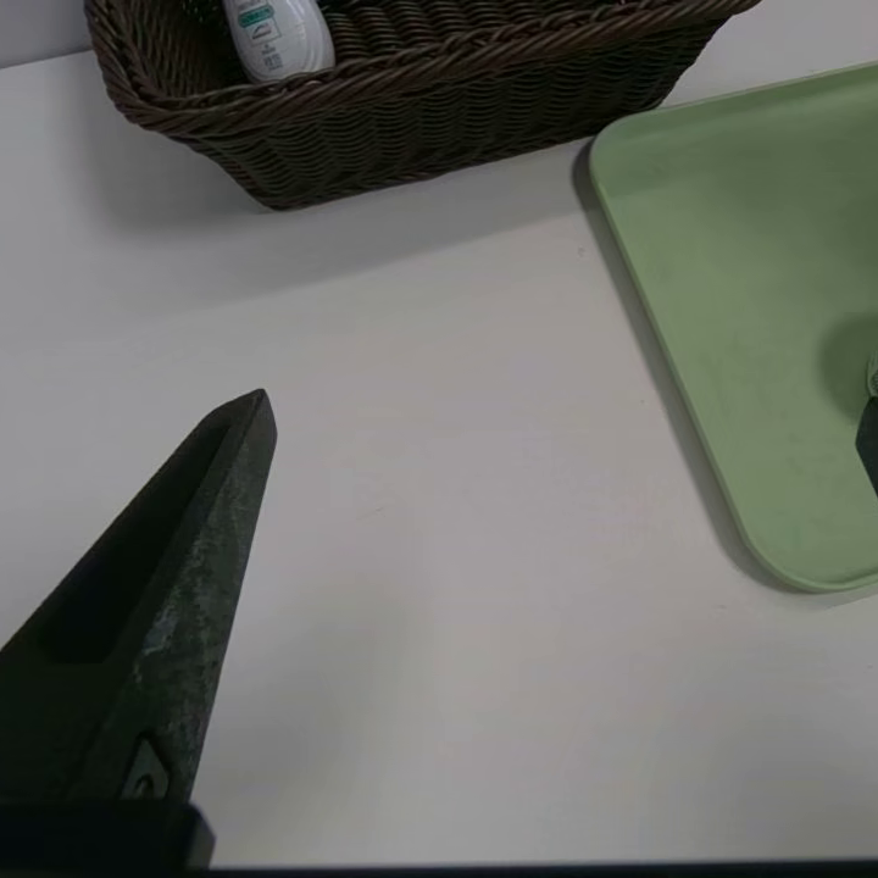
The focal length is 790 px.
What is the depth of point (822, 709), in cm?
30.4
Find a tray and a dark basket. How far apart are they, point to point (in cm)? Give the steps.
Tray: at (785, 227), depth ≈ 40.3 cm
Dark basket: at (471, 81), depth ≈ 33.8 cm
Offset in the image plane ≈ 16.5 cm
Depth offset = 40.3 − 33.8 = 6.5 cm
Total distance = √(offset in the image plane² + depth offset²) = √(16.5² + 6.5²) = 17.7 cm
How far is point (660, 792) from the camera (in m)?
0.293
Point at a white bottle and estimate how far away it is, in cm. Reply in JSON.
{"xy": [282, 34], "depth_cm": 38.7}
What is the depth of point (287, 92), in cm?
31.3
